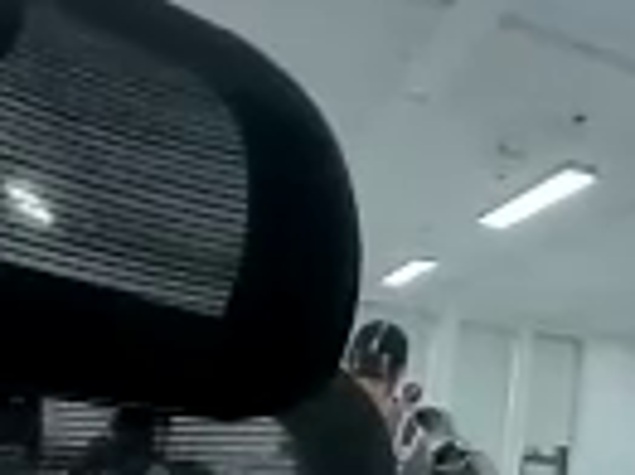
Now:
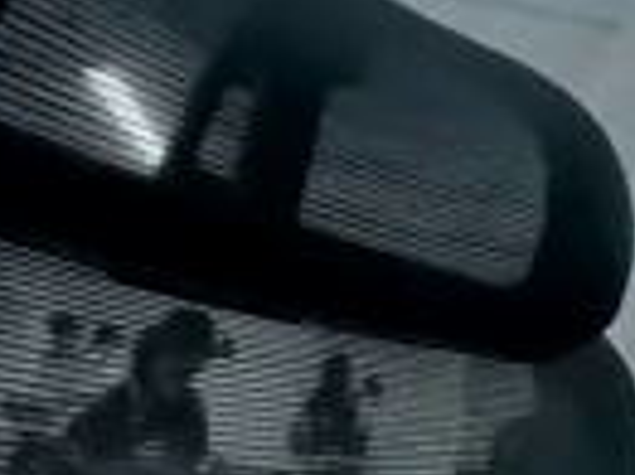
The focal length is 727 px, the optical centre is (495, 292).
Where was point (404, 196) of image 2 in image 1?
[51, 195]
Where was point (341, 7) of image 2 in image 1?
out of view
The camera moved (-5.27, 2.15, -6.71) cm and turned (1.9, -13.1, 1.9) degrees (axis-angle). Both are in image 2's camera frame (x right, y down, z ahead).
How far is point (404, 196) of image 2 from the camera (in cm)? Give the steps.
Match in image 1: (51, 195)
Lens distortion: too large to triangulate
Estimated depth ≈ 30.7 cm
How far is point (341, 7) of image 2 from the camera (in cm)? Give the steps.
Match in image 1: out of view, so can't triangulate
Estimated depth ≈ 29.2 cm
